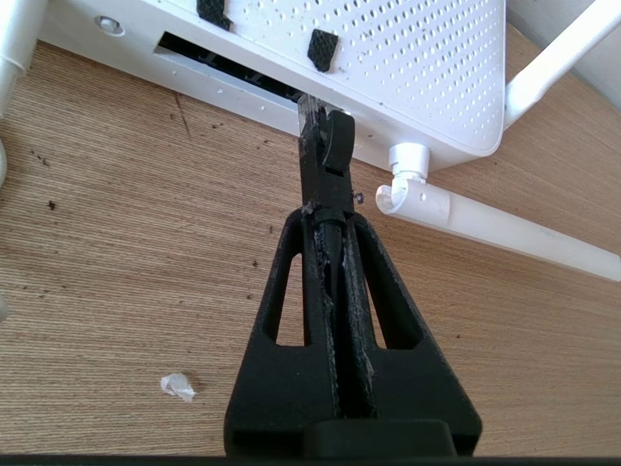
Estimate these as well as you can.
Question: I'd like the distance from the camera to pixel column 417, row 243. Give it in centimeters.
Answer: Somewhere near 18.5 cm.

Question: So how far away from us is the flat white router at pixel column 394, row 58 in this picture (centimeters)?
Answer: 13.3 cm.

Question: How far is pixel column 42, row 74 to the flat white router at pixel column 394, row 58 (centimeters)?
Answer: Around 10.2 cm.

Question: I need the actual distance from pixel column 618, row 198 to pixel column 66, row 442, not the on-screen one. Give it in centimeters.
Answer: roughly 37.0 cm

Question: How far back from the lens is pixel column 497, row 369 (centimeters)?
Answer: Estimated at 20.6 cm.

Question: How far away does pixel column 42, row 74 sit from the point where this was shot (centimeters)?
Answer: Maybe 10.8 cm.

